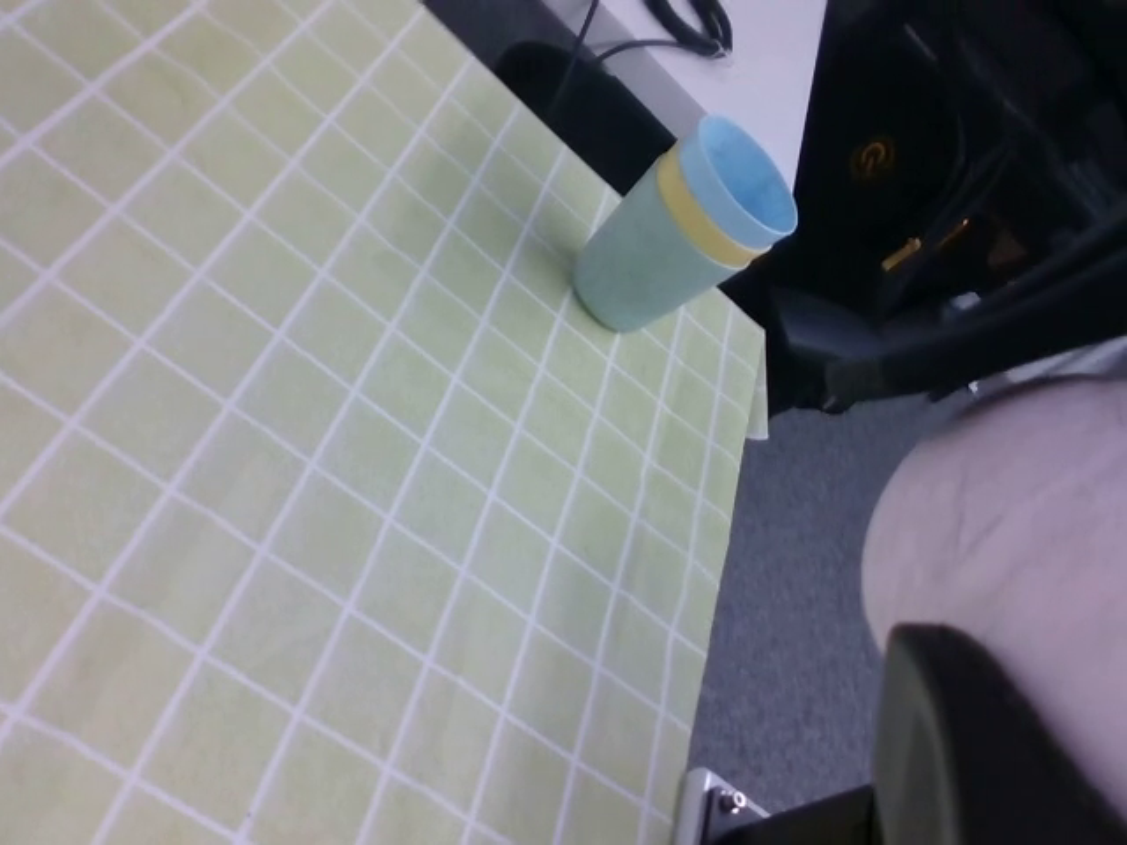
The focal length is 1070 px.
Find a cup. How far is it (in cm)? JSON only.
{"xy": [710, 206], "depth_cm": 51.7}
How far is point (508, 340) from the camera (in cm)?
52.5
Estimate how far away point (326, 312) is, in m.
0.45
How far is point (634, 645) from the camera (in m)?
0.47
